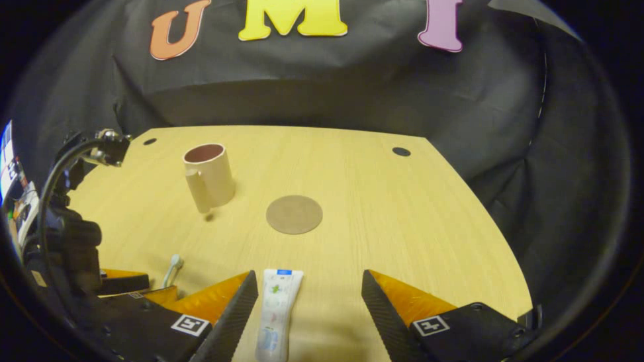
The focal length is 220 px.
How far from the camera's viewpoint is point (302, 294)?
0.213 metres

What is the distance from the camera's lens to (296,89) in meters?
0.617

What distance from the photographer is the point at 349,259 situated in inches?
10.36

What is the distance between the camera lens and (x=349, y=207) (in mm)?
353

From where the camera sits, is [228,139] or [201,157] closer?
[201,157]

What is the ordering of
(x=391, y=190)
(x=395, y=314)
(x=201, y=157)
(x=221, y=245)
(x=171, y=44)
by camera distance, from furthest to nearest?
(x=171, y=44) → (x=391, y=190) → (x=201, y=157) → (x=221, y=245) → (x=395, y=314)

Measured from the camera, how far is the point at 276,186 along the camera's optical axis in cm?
39.1

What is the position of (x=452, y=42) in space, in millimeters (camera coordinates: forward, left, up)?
(437, -423, 497)

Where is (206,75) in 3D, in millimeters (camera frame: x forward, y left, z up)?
(586, 403, 424)

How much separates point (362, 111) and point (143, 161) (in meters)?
0.689

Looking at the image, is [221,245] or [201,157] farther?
[201,157]

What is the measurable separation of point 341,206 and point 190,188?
23.9cm

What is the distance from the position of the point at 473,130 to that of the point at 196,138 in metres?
0.928

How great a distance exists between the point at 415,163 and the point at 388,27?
0.478 m

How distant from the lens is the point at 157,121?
687 mm

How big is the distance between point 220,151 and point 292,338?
32.6 centimetres

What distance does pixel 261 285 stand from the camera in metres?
0.216

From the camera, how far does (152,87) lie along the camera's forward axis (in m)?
0.594

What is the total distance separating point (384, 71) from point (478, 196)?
2.189ft

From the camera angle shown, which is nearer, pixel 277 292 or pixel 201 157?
pixel 277 292

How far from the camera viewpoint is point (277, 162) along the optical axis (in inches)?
18.34

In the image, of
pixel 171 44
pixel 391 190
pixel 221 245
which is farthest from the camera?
pixel 171 44

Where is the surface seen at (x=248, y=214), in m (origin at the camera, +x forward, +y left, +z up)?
(0.321, 0.116, -0.060)
